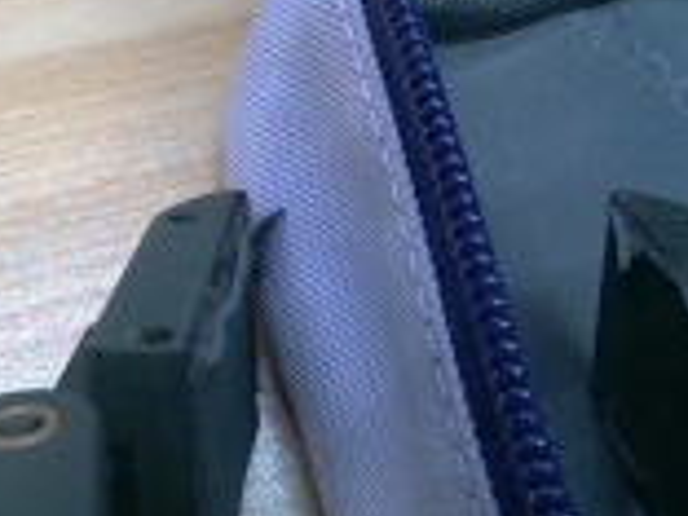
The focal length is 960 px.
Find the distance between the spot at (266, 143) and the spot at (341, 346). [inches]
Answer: 0.8 inches
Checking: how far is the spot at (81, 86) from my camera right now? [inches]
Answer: 4.7 inches
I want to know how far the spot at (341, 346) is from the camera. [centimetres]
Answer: 8.6 centimetres
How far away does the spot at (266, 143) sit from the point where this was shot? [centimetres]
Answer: 9.2 centimetres
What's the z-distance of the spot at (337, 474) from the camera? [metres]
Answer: 0.093 metres
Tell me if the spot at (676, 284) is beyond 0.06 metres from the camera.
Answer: Yes
